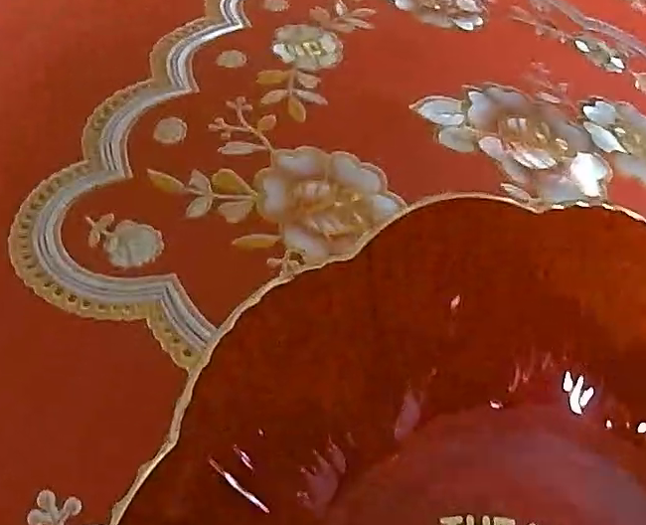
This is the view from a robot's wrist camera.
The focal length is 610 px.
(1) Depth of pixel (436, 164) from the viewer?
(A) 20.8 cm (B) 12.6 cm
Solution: (A) 20.8 cm
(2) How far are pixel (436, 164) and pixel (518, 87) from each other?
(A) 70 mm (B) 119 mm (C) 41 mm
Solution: (A) 70 mm
